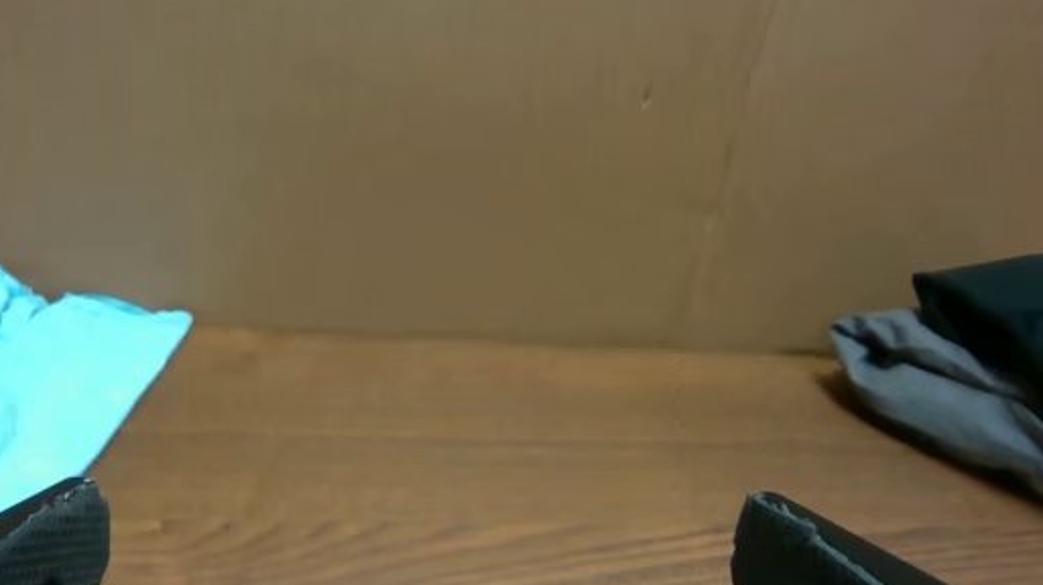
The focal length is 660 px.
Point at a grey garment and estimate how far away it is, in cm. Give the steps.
Location: (924, 384)
Edges: (935, 443), (988, 370)
Size in pixels = sqrt((988 - 935)^2 + (443 - 370)^2) = 90 px
True size: about 7.2 cm
Depth = focal length * true size / size in pixels = 660 * 7.2 / 90 = 52.8 cm
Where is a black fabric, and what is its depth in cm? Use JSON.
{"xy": [997, 303], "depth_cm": 54.1}
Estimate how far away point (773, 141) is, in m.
0.630
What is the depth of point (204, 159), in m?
0.558
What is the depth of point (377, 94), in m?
0.556
